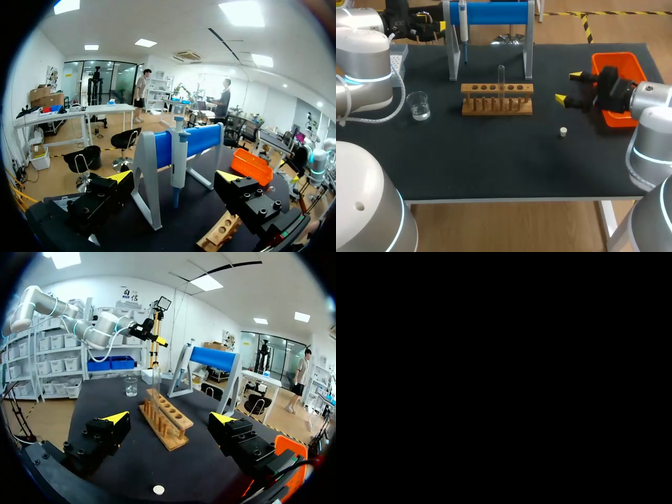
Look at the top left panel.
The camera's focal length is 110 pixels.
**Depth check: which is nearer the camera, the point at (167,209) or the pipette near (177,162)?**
The pipette near (177,162)

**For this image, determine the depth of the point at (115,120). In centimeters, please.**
307.6 centimeters

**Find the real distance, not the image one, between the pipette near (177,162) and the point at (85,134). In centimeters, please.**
163.2 centimeters

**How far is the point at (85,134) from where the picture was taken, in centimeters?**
123.0 centimeters

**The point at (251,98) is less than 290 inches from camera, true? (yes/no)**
Yes

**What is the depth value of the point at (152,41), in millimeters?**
2517 millimeters

